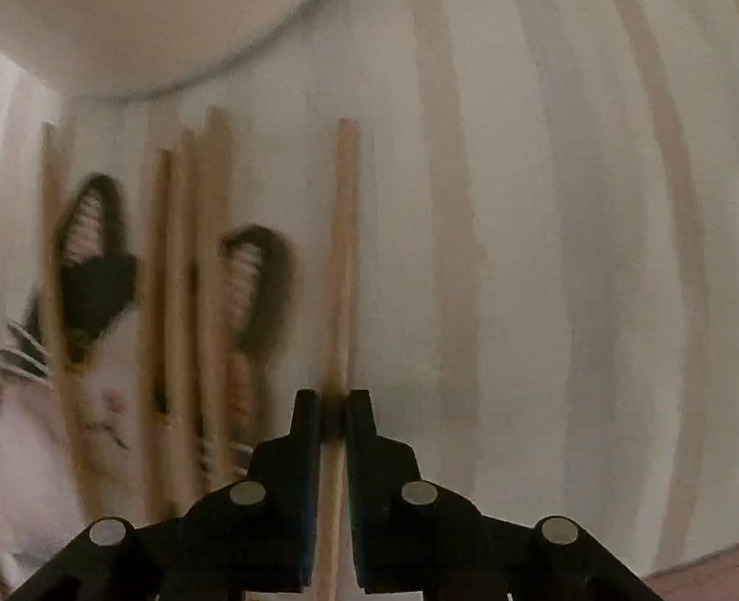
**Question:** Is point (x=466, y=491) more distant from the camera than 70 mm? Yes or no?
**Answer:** Yes

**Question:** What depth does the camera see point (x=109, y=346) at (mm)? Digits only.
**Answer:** 141

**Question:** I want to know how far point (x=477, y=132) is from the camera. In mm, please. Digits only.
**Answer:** 139

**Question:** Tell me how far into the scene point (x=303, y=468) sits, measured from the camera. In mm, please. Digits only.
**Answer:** 87

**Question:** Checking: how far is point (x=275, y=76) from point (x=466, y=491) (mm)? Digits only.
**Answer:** 153

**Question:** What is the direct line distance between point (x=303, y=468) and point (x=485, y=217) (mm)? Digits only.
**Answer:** 92

